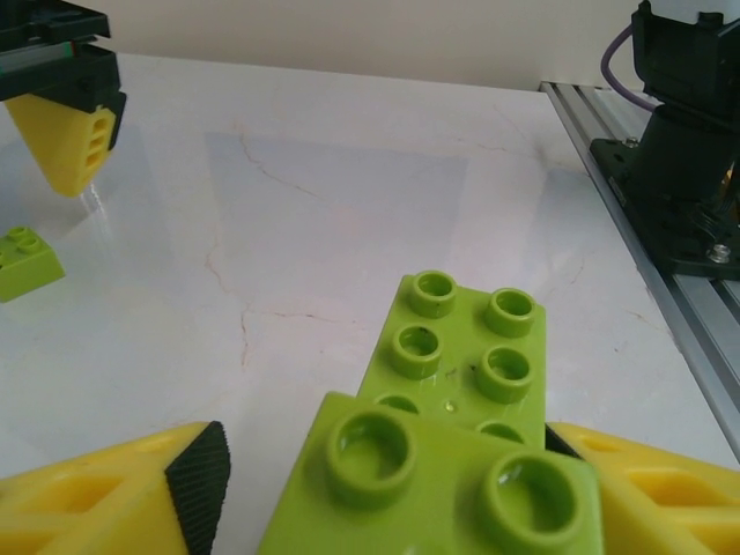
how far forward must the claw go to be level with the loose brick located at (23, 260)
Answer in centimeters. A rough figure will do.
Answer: 14
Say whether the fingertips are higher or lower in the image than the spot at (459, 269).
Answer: lower
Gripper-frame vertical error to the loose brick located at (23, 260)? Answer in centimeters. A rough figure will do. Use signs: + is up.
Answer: -2
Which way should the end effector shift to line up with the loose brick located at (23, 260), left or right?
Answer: left
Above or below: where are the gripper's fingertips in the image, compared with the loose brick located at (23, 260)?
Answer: below
